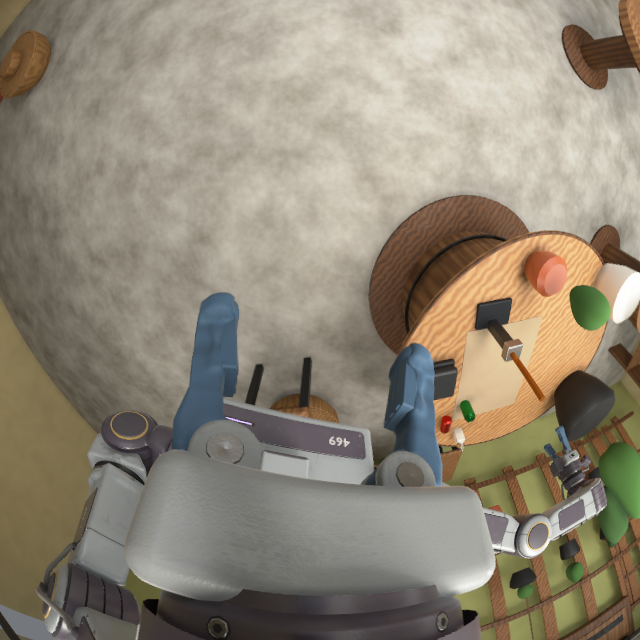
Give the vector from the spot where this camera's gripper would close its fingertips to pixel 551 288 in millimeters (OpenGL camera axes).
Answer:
(807, 118, -596)

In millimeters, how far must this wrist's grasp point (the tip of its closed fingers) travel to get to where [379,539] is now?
92

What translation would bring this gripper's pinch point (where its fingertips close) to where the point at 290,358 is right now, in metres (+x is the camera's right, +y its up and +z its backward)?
(-0.229, -0.291, -1.994)

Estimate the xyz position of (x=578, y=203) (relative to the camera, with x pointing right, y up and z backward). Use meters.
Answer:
(1.965, 0.886, -1.297)

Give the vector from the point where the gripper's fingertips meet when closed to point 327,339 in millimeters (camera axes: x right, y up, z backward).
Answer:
(55, -134, -1886)

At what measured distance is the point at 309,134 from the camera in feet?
4.15

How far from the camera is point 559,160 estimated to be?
3.809ft

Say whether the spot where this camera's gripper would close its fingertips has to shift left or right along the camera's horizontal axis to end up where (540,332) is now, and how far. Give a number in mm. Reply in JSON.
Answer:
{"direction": "right", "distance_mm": 1008}

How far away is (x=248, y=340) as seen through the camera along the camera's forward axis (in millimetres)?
2031

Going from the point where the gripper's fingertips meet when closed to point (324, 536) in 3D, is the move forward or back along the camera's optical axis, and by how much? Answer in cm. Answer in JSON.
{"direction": "back", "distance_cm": 8.7}

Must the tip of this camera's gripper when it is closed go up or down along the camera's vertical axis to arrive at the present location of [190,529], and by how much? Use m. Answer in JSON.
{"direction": "down", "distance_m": 0.024}

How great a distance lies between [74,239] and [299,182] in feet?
6.20

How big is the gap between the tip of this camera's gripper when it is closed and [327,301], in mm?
1719

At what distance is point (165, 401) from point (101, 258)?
1603mm

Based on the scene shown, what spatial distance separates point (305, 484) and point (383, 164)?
1623 millimetres

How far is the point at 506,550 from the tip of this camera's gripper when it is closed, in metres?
0.51

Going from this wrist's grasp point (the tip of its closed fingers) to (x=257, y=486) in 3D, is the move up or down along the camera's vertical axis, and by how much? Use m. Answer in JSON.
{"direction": "down", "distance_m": 0.021}

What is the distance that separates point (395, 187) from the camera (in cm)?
141.5

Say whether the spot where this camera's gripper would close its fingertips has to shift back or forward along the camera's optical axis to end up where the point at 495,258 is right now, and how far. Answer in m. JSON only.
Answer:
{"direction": "forward", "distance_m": 0.688}

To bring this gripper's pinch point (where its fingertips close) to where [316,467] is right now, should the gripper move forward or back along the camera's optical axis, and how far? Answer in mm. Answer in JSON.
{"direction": "forward", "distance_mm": 235}
